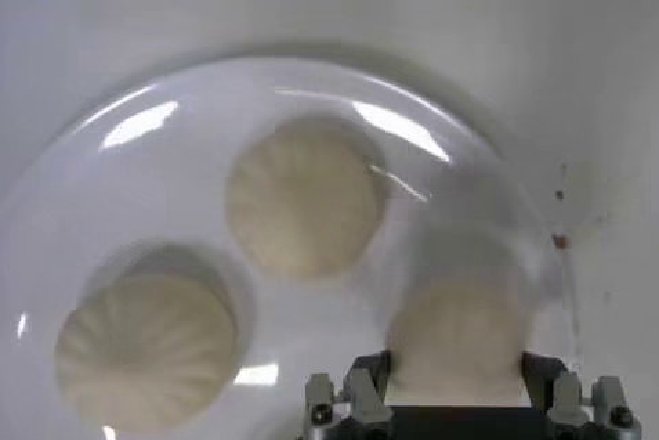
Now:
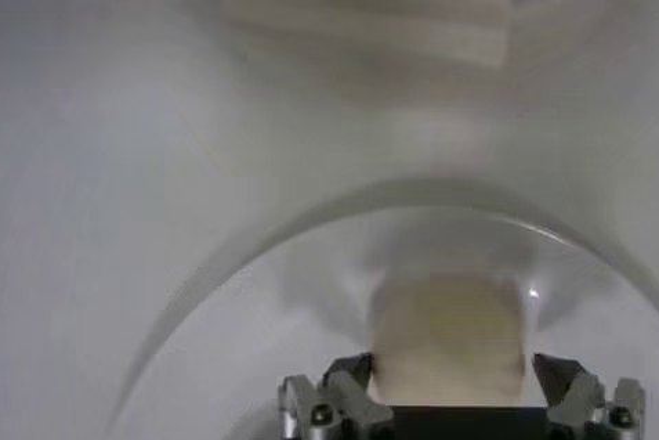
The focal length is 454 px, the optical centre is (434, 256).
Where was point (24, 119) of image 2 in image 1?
out of view
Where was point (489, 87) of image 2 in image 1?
out of view
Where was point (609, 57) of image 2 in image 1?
out of view
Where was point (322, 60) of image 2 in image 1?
out of view
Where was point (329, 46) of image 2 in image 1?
out of view
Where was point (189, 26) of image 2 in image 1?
out of view
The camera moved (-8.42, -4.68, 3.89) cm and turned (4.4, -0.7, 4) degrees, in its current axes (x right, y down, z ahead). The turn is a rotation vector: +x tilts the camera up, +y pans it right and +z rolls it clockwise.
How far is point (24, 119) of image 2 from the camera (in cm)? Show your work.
Match in image 1: out of view, so can't triangulate
Estimated depth ≈ 23.2 cm
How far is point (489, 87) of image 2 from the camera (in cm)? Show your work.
Match in image 1: out of view, so can't triangulate
Estimated depth ≈ 26.3 cm
